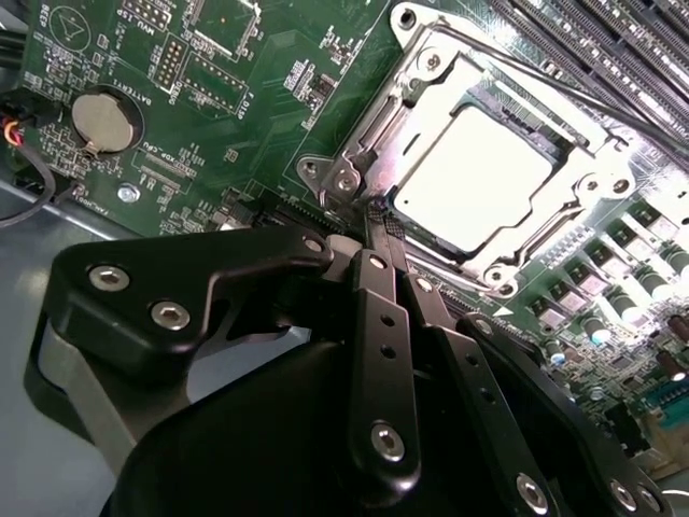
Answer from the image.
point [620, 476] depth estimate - 82 mm.
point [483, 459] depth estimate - 70 mm.
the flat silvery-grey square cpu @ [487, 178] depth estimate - 142 mm.
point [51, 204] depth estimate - 156 mm.
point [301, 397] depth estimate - 76 mm.
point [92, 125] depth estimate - 140 mm.
